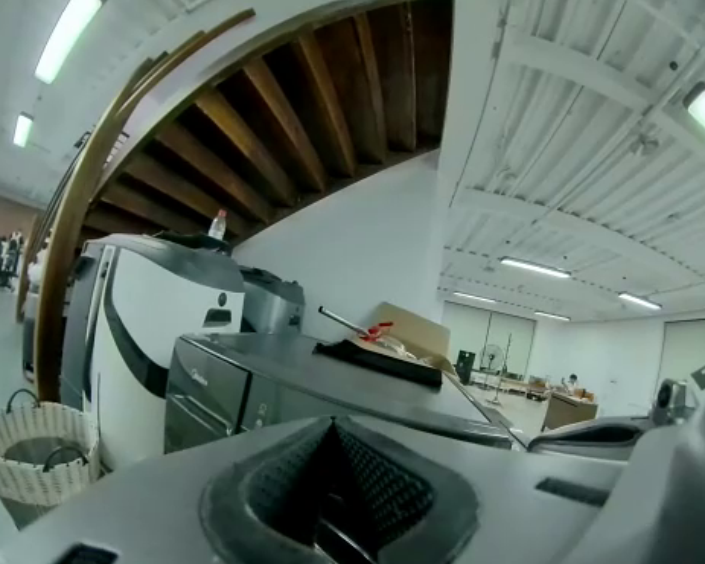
The camera sees the spot at pixel (x=510, y=153) at a depth of 1.60 m.
Relative to the camera, the spot at pixel (x=459, y=173) sits at a depth of 1.90 m.
A string stretched from the spot at pixel (x=510, y=153) to the spot at pixel (x=459, y=173) would measure 0.47 m.
The spot at pixel (x=181, y=189) sits 1.25 m from the camera.
